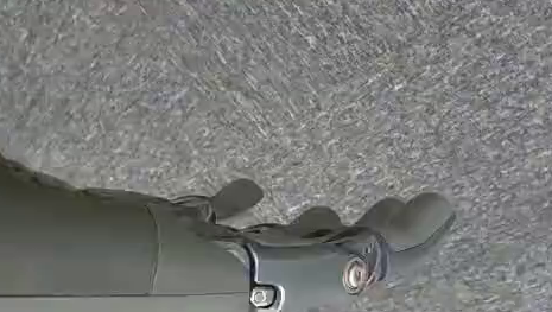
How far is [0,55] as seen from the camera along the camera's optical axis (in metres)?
1.011

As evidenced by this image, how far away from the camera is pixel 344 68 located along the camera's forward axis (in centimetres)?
71.3

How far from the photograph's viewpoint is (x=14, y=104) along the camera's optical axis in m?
1.059

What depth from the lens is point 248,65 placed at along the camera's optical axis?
779 millimetres

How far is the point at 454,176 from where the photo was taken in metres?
0.716

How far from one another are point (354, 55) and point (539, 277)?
421 millimetres

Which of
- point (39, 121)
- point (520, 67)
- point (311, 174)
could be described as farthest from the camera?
point (39, 121)

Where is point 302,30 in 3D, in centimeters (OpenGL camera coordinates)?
(3.8, 17.7, -71.4)

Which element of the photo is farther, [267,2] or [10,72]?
[10,72]

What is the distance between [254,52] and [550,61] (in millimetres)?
402

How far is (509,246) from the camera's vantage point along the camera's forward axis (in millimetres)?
727

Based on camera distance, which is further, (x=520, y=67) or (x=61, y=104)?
(x=61, y=104)

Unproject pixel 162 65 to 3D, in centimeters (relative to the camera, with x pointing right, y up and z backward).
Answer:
(-18.4, 14.8, -84.7)

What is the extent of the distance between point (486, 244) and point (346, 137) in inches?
10.26

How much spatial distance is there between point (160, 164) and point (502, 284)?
0.609 meters

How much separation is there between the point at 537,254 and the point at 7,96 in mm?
1005

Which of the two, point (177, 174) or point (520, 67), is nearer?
point (520, 67)

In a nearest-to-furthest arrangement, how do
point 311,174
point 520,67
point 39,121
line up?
point 520,67
point 311,174
point 39,121

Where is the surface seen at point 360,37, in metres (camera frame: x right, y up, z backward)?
(0.115, 0.161, -0.683)

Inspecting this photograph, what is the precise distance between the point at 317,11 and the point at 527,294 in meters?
0.520

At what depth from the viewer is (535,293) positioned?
0.745 m

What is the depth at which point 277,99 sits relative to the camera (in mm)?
783

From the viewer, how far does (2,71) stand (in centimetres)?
103.0
